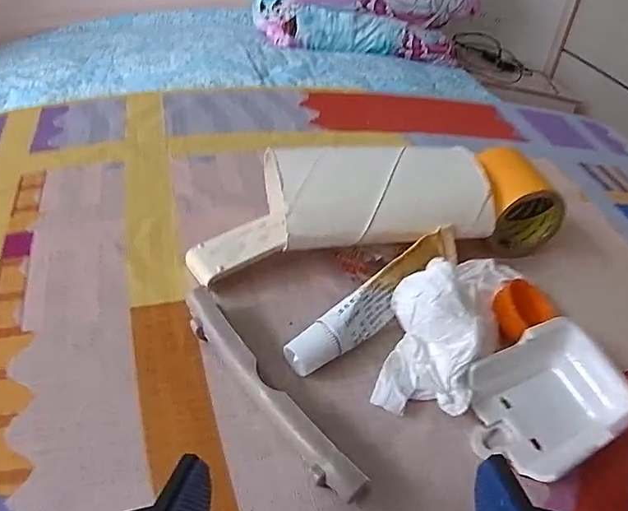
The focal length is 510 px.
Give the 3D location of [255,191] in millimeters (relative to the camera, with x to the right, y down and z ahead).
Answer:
(-31, -35, 267)

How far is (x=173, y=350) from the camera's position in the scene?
0.182m

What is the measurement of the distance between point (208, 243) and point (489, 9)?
2124 mm

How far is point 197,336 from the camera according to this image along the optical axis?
0.186 m

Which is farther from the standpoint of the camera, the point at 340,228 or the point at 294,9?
the point at 294,9

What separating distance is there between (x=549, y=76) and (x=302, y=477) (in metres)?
2.418

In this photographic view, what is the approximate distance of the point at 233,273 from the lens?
218mm

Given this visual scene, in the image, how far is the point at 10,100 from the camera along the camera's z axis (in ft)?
3.209

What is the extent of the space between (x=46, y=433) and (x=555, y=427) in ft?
0.616

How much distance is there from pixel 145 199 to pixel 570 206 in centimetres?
27.3

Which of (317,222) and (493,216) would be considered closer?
(317,222)

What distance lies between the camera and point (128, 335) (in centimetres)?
18.4

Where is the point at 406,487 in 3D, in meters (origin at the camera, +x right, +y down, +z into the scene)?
(0.030, 0.076, 0.153)

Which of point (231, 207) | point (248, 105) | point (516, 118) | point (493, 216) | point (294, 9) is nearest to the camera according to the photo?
point (493, 216)

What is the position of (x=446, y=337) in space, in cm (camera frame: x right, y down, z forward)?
(4.9, 3.0, 18.0)

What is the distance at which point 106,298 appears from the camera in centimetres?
19.7

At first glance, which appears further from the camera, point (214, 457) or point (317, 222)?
point (317, 222)

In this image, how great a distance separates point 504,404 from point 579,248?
0.146 meters

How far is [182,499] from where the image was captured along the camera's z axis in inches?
3.60

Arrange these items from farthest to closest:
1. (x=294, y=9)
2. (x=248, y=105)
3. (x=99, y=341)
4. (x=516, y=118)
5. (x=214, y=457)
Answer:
(x=294, y=9), (x=516, y=118), (x=248, y=105), (x=99, y=341), (x=214, y=457)

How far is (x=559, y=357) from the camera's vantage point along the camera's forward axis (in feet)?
0.633

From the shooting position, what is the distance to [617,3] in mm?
1686

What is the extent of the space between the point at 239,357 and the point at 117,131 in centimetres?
20.0
